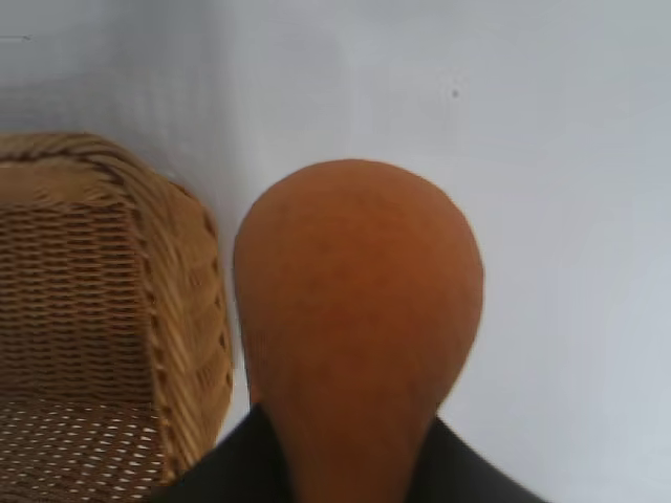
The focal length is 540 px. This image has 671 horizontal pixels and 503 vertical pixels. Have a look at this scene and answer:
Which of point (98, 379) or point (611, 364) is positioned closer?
point (611, 364)

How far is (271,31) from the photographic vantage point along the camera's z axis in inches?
10.91

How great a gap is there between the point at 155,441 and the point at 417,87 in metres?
0.239

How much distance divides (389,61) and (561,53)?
7.8cm

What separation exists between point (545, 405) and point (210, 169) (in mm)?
216

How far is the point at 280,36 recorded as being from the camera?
27.6 cm

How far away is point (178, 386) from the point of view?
213 mm

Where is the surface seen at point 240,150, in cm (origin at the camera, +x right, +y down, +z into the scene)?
(-5.3, -4.9, 29.2)

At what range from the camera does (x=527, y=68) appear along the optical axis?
0.250 metres

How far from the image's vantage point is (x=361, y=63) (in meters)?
0.268

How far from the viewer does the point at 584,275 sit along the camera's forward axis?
259 millimetres

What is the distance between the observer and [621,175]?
0.248 m

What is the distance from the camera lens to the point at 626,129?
0.803 ft

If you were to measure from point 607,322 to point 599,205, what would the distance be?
0.185ft

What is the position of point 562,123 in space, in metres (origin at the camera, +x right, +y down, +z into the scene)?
(0.103, -0.054, 0.251)

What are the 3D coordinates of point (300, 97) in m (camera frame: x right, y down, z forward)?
(-0.020, -0.074, 0.279)

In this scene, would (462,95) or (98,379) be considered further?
(98,379)

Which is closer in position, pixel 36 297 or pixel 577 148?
pixel 577 148

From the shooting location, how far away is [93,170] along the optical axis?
0.669 feet

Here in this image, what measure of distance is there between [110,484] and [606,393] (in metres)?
0.253
